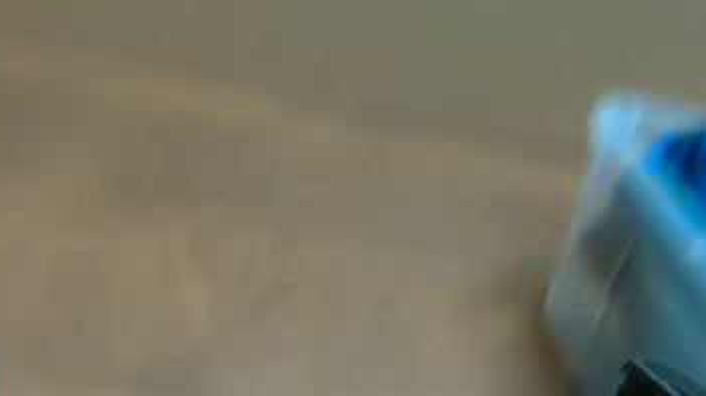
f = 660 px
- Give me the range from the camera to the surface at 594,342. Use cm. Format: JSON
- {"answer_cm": 37.1}
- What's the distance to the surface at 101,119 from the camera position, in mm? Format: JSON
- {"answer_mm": 510}
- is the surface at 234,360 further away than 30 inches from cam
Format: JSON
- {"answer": false}
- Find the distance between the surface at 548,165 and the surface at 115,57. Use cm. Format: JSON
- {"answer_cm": 42.8}
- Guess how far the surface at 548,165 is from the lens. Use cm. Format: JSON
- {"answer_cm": 63.4}
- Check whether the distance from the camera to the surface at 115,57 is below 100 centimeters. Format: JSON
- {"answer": true}
